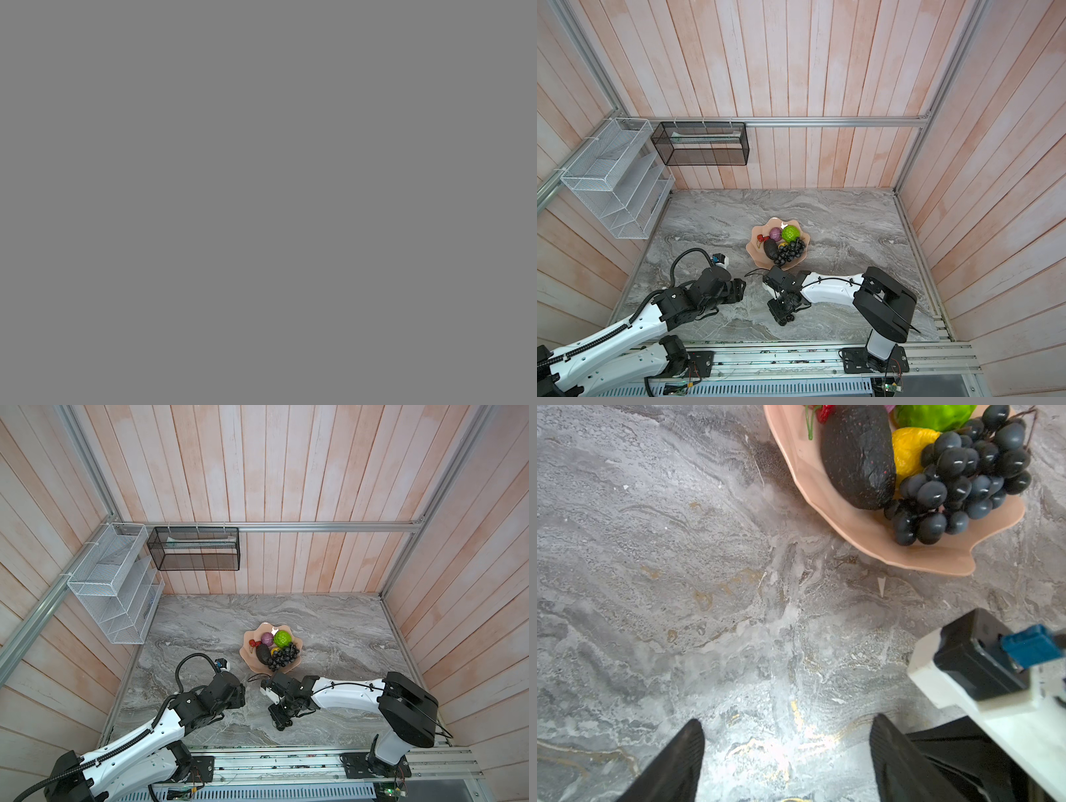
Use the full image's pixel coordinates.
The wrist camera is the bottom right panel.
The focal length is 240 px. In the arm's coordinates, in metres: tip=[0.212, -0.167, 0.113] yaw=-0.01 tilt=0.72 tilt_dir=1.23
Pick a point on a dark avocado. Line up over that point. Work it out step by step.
Dark avocado: at (858, 451)
Going straight down, the gripper lands at: (746, 689)
Gap right in the image ≈ 0.075 m
Gap up in the image ≈ 0.173 m
Image right, in the arm's axes = (cos(yaw), sin(yaw)) = (cos(-0.01), sin(-0.01)) = (1.000, -0.010)
Image up, in the arm's axes = (-sin(yaw), cos(yaw)) = (0.010, 1.000)
Move = gap right × image right + gap up × image up = 0.075 × (1.000, -0.010) + 0.173 × (0.010, 1.000) = (0.077, 0.172) m
New position = tip + move = (0.212, -0.167) + (0.077, 0.172) = (0.289, 0.005) m
Length of the move = √(0.077² + 0.172²) = 0.188 m
Already lined up (within 0.02 m)? 0.188 ≥ 0.02, so no
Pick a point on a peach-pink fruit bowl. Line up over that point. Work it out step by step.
Peach-pink fruit bowl: at (916, 556)
Going straight down, the gripper lands at: (746, 689)
Gap right in the image ≈ 0.132 m
Gap up in the image ≈ 0.099 m
Image right, in the arm's axes = (cos(yaw), sin(yaw)) = (cos(-0.01), sin(-0.01)) = (1.000, -0.010)
Image up, in the arm's axes = (-sin(yaw), cos(yaw)) = (0.010, 1.000)
Move = gap right × image right + gap up × image up = 0.132 × (1.000, -0.010) + 0.099 × (0.010, 1.000) = (0.133, 0.098) m
New position = tip + move = (0.212, -0.167) + (0.133, 0.098) = (0.345, -0.069) m
Length of the move = √(0.133² + 0.098²) = 0.165 m
Already lined up (within 0.02 m)? 0.165 ≥ 0.02, so no
